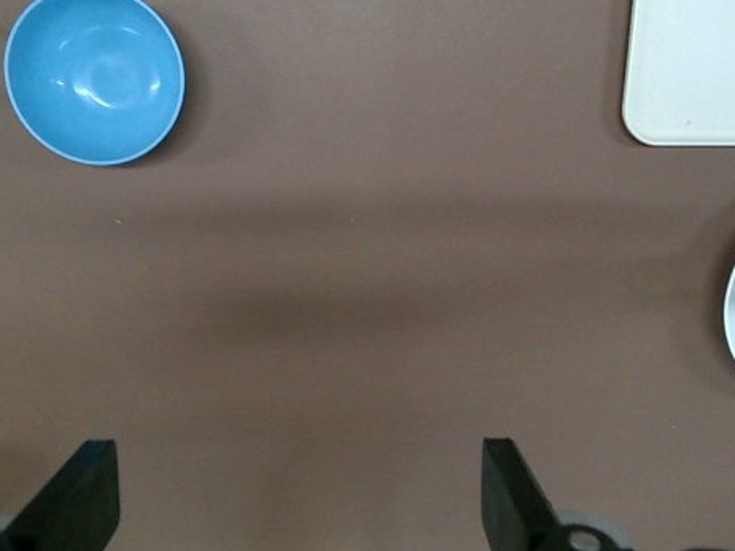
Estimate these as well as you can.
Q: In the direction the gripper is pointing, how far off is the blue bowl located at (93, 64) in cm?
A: 35.0 cm
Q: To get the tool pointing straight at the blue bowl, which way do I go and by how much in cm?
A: left by 19.2 cm / up by 15.7 cm
